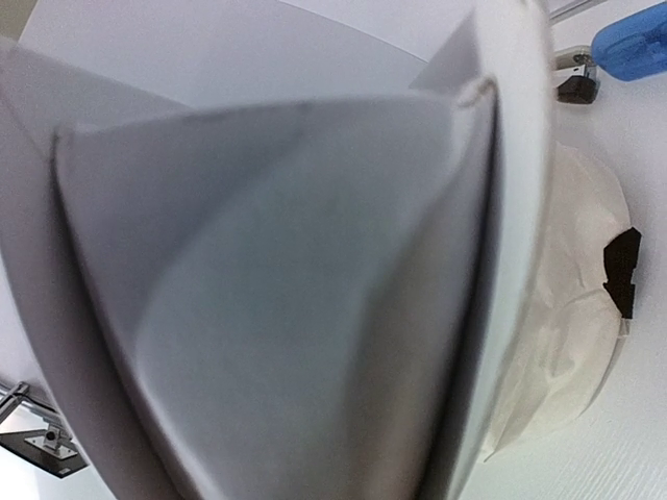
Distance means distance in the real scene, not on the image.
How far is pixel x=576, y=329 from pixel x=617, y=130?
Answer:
202mm
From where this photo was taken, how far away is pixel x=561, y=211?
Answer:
227mm
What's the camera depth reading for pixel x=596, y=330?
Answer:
219mm
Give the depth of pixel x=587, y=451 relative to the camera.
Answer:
205mm
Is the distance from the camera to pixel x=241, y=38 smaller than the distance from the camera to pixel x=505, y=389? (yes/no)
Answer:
No
